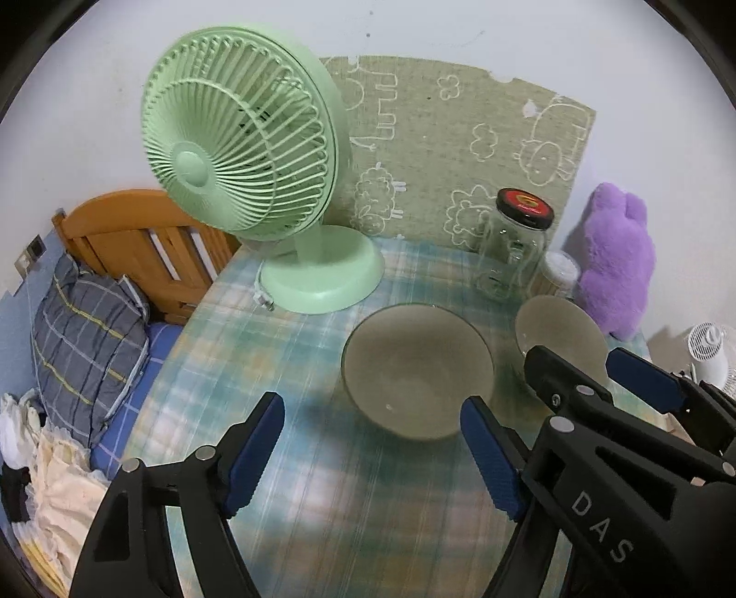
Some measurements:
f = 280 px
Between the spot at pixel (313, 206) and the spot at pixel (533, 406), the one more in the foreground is the spot at pixel (313, 206).
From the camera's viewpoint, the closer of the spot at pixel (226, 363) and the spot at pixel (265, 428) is the spot at pixel (265, 428).
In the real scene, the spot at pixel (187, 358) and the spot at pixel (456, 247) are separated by 16.5 inches, point to point.
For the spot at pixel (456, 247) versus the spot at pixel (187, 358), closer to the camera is the spot at pixel (187, 358).
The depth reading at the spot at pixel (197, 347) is 11.8 inches.
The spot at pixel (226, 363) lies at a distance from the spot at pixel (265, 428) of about 9.1 inches.
